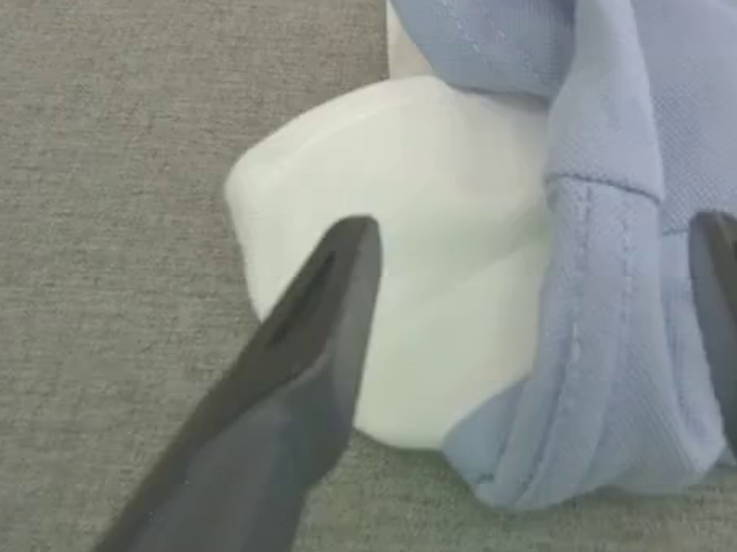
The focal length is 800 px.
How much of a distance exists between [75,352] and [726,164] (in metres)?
0.132

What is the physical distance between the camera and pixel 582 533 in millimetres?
139

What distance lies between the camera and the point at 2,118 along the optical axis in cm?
20.6

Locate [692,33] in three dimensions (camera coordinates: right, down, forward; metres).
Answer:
(0.066, -0.050, 0.151)

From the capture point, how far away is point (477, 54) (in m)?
0.155

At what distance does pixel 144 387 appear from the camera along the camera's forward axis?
163mm

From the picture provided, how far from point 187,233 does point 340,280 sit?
9.2cm

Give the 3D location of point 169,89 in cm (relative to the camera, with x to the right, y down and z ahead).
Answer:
(-5.0, -4.8, 20.8)

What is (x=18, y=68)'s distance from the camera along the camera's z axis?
0.711ft

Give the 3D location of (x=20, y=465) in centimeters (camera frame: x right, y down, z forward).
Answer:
(-6.1, 3.3, 15.7)

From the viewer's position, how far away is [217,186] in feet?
0.618

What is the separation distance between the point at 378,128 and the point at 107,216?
0.068m

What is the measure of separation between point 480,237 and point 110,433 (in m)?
0.077

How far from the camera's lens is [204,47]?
21.6cm

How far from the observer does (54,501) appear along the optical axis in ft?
0.501

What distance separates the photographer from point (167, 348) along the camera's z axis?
6.57 inches

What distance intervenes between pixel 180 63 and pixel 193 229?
0.056 m

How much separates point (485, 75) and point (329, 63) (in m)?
0.064
